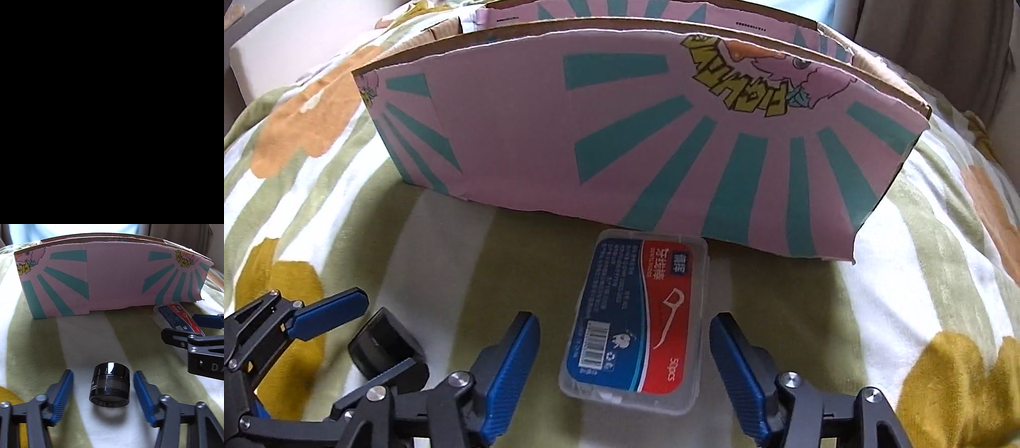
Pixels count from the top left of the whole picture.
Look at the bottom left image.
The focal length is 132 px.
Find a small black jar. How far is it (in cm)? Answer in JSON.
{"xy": [109, 384], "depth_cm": 10.0}
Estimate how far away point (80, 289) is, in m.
0.15
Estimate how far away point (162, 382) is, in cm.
13.0
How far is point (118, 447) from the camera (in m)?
0.08
